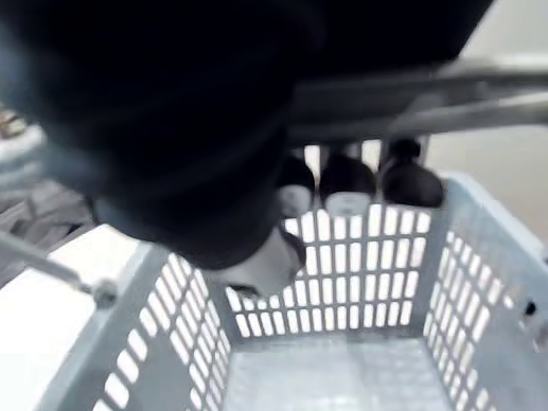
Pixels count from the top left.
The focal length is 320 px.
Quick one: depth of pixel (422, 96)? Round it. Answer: 10 cm.
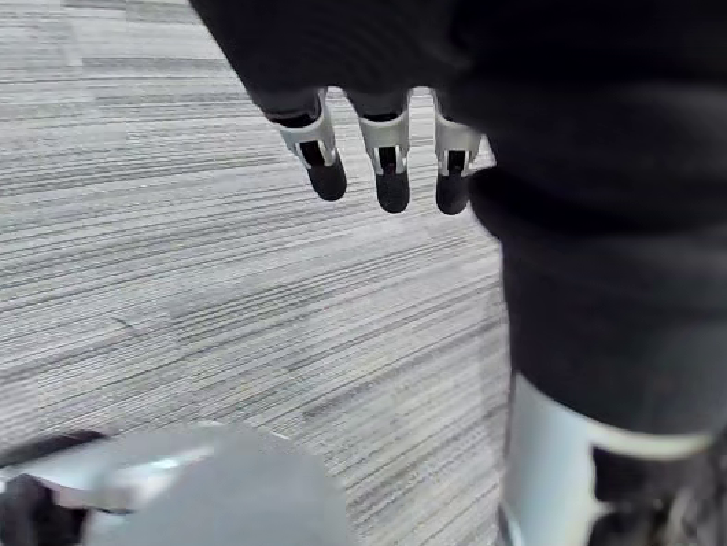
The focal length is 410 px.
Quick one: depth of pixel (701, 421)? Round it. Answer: 6 cm.
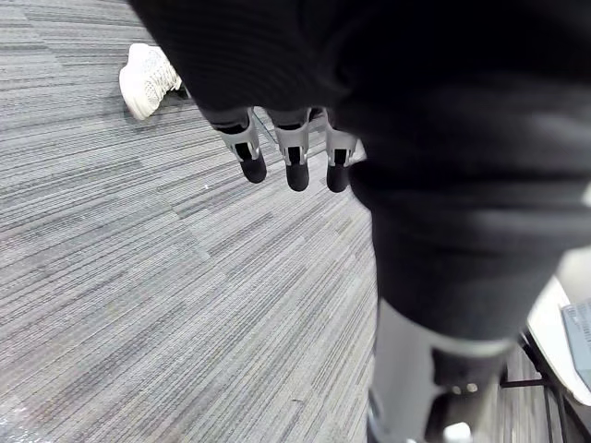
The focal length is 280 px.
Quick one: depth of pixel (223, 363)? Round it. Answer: 58 cm.
